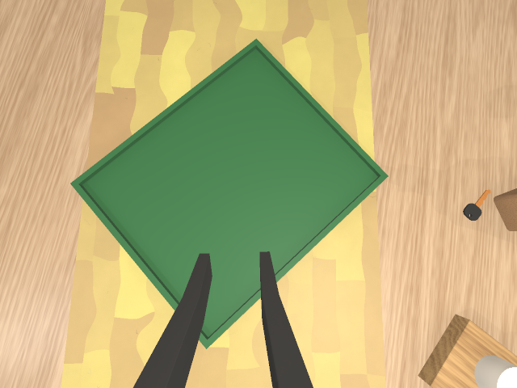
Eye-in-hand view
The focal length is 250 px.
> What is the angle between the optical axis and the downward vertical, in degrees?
approximately 8 degrees
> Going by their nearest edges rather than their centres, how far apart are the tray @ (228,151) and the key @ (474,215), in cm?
approximately 11.5 cm
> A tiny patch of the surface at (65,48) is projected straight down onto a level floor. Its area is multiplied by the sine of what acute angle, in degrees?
approximately 90 degrees
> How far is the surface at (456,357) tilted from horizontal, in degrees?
approximately 0 degrees
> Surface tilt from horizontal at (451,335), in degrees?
approximately 90 degrees
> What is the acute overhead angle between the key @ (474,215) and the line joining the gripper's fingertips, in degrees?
approximately 45 degrees
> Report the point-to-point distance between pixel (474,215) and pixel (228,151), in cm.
approximately 34.1 cm
